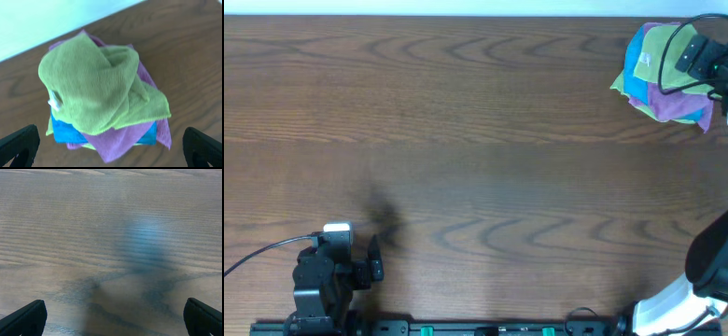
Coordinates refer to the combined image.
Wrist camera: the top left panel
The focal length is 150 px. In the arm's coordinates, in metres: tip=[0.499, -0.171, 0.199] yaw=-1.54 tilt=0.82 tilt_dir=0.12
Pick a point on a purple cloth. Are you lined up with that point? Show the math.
Purple cloth: at (118, 139)
Going straight down, the gripper lands at: (118, 141)
Offset right in the image ~ -0.001 m
Offset up in the image ~ 0.003 m
Image right, in the arm's axes = (cos(yaw), sin(yaw)) = (cos(-1.54), sin(-1.54)) = (0.031, -1.000)
Image up, in the arm's axes = (-sin(yaw), cos(yaw)) = (1.000, 0.031)
Move = offset right * image right + offset up * image up = -0.001 * (0.031, -1.000) + 0.003 * (1.000, 0.031) = (0.003, 0.001) m
New position = tip + move = (0.499, -0.171) + (0.003, 0.001) = (0.502, -0.170) m
Distance to move = sqrt(0.003**2 + 0.001**2) = 0.003 m
Lined up (within 0.02 m)? 0.003 < 0.02, so yes
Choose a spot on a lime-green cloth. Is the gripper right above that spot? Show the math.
Lime-green cloth: at (97, 83)
Going straight down, the gripper lands at: (118, 141)
Offset right in the image ~ -0.023 m
Offset up in the image ~ 0.067 m
Image right, in the arm's axes = (cos(yaw), sin(yaw)) = (cos(-1.54), sin(-1.54)) = (0.031, -1.000)
Image up, in the arm's axes = (-sin(yaw), cos(yaw)) = (1.000, 0.031)
Move = offset right * image right + offset up * image up = -0.023 * (0.031, -1.000) + 0.067 * (1.000, 0.031) = (0.066, 0.025) m
New position = tip + move = (0.499, -0.171) + (0.066, 0.025) = (0.565, -0.146) m
Distance to move = sqrt(0.066**2 + 0.025**2) = 0.071 m
Lined up (within 0.02 m)? 0.071 >= 0.02, so no
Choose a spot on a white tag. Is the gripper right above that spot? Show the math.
White tag: at (54, 99)
Going straight down, the gripper lands at: (118, 141)
Offset right in the image ~ -0.098 m
Offset up in the image ~ 0.059 m
Image right, in the arm's axes = (cos(yaw), sin(yaw)) = (cos(-1.54), sin(-1.54)) = (0.031, -1.000)
Image up, in the arm's axes = (-sin(yaw), cos(yaw)) = (1.000, 0.031)
Move = offset right * image right + offset up * image up = -0.098 * (0.031, -1.000) + 0.059 * (1.000, 0.031) = (0.056, 0.100) m
New position = tip + move = (0.499, -0.171) + (0.056, 0.100) = (0.555, -0.071) m
Distance to move = sqrt(0.056**2 + 0.100**2) = 0.115 m
Lined up (within 0.02 m)? 0.115 >= 0.02, so no
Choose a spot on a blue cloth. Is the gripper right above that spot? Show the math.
Blue cloth: at (66, 132)
Going straight down, the gripper lands at: (118, 141)
Offset right in the image ~ -0.093 m
Offset up in the image ~ 0.014 m
Image right, in the arm's axes = (cos(yaw), sin(yaw)) = (cos(-1.54), sin(-1.54)) = (0.031, -1.000)
Image up, in the arm's axes = (-sin(yaw), cos(yaw)) = (1.000, 0.031)
Move = offset right * image right + offset up * image up = -0.093 * (0.031, -1.000) + 0.014 * (1.000, 0.031) = (0.011, 0.093) m
New position = tip + move = (0.499, -0.171) + (0.011, 0.093) = (0.510, -0.078) m
Distance to move = sqrt(0.011**2 + 0.093**2) = 0.094 m
Lined up (within 0.02 m)? 0.094 >= 0.02, so no
